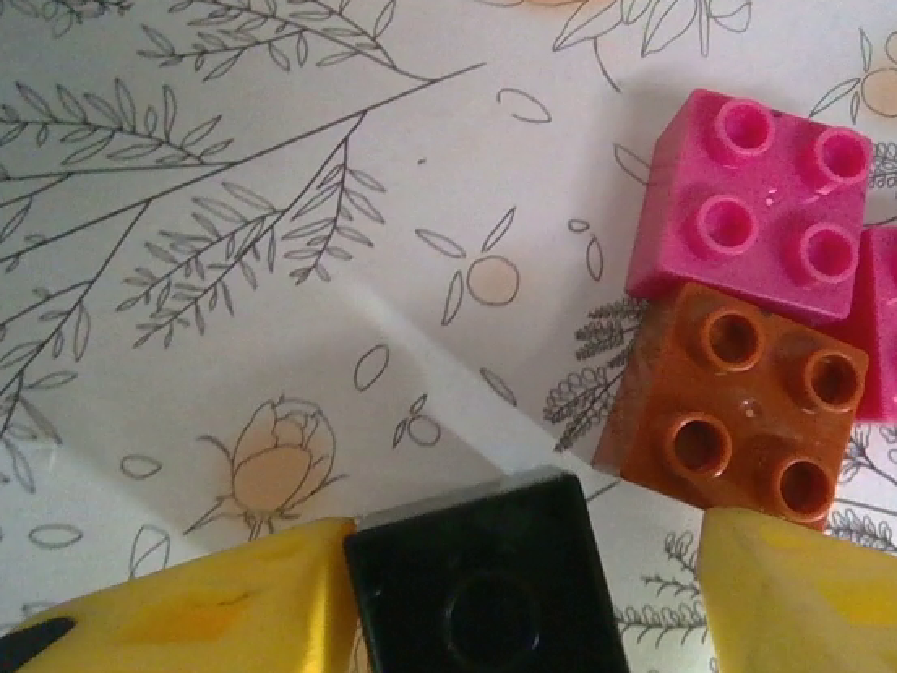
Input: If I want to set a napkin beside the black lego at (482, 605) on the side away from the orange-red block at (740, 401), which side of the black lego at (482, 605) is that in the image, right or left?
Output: Left.
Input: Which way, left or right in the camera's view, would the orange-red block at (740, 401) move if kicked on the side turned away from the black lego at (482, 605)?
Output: Left.
